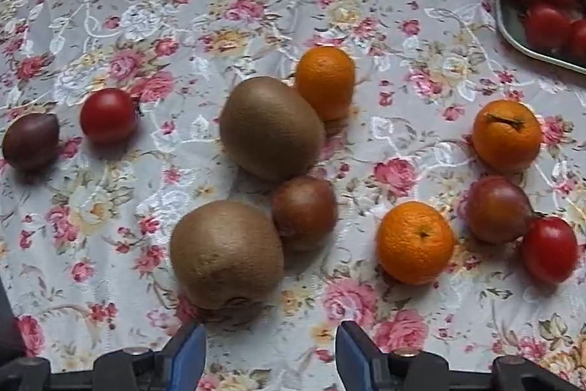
Is the brownish round fruit at (304, 210) narrow enough for a parallel gripper with a 1.5 cm stroke? Reply YES or NO.
Answer: NO
with the pale green tray at (581, 65) as reference, is the dark fruit at (31, 140) up or down in the image
Answer: down
in this photo, which way does the red tomato at (548, 250) have to slide to end up at the small orange at (325, 80): right or left?
Answer: left
Determine if the dark fruit at (31, 140) sits right or left of the small orange at (325, 80) in the picture.
Answer: left
To get the dark fruit at (31, 140) over to the purplish fruit at (498, 208), would it have to go right or left in the image?
Answer: right
Can you tell me if the dark fruit at (31, 140) is right or left of the pale green tray at (581, 65) in this shot?
Answer: left
With the brownish round fruit at (304, 210) as the goal, is the required motion of the purplish fruit at (498, 208) to the left or to the right in the image?
Answer: left
Which way does the red tomato at (548, 250) have to go in the picture to reach the pale green tray at (581, 65)? Up or down?
Answer: up
